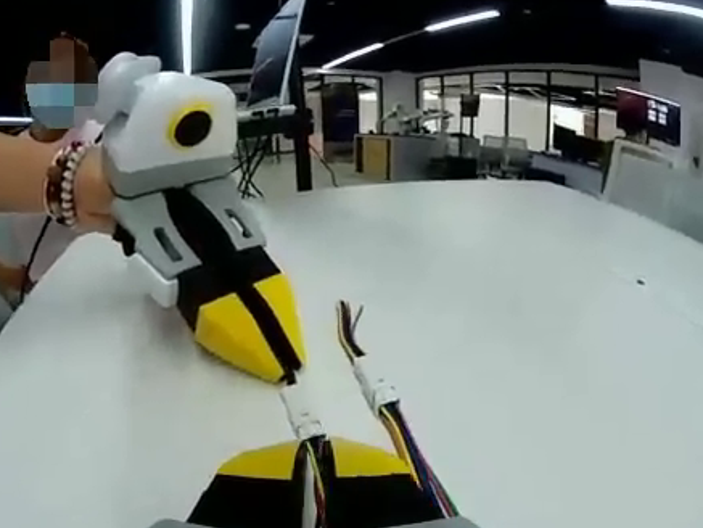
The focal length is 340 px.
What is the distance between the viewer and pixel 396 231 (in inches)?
15.02

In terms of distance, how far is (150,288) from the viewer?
0.149 meters

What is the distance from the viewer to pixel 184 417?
0.129 metres

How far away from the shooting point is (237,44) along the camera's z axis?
451.0 cm

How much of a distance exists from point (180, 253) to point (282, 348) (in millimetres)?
73

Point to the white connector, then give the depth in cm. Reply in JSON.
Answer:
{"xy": [301, 411], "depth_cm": 13.8}

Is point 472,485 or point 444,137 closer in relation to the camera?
point 472,485

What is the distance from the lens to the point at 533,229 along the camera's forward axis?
41.4 cm

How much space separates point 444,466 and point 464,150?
560.8 cm

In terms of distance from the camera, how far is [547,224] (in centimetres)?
44.0

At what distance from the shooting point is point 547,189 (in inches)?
30.21

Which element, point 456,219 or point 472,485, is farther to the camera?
point 456,219

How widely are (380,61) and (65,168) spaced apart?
21.770 feet

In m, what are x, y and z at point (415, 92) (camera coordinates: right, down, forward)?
(1.330, -3.338, 5.970)

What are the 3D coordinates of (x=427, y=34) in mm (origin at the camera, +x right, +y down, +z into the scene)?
(1331, -3690, 4482)

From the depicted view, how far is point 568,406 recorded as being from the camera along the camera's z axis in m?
0.135

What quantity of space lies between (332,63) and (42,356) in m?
6.521

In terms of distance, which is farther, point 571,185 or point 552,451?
point 571,185
